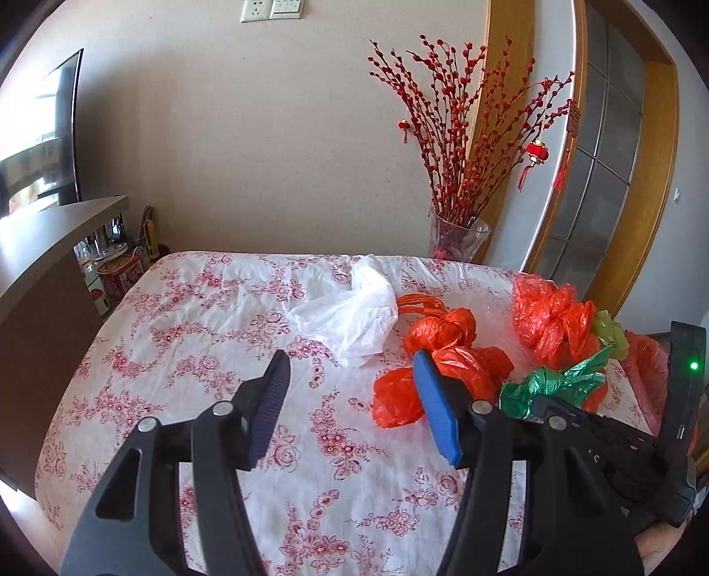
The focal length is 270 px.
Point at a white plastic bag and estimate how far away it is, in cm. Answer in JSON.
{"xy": [353, 322], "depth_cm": 22.0}
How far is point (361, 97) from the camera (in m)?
0.58
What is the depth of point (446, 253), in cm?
53.9
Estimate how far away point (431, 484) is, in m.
0.15
